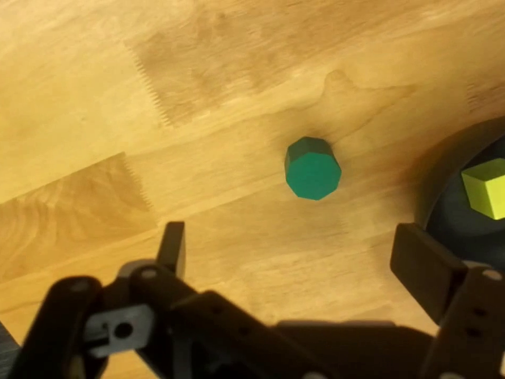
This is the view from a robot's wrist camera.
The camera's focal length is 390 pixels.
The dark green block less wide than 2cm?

No.

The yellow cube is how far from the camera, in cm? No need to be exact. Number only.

28

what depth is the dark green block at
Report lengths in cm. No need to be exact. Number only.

29

